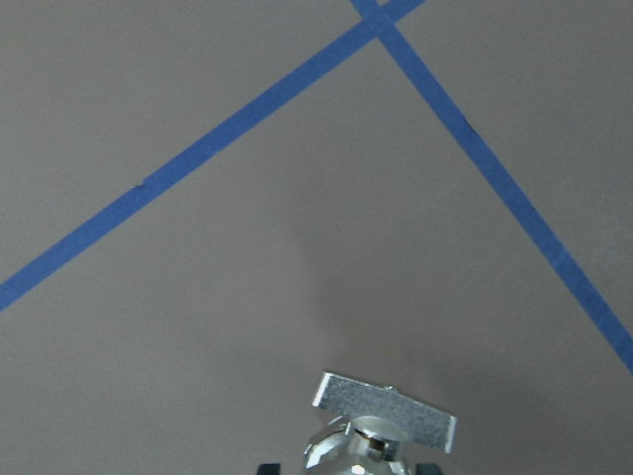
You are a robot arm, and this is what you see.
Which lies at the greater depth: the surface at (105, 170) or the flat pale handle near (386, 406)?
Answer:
The surface at (105, 170)
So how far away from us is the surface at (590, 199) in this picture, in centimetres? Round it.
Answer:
22 cm
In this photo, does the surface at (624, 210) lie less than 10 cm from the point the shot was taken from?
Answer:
No
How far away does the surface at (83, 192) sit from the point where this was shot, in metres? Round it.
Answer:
0.21 m
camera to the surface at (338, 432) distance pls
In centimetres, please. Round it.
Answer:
19 cm
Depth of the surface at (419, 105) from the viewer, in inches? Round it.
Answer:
8 in
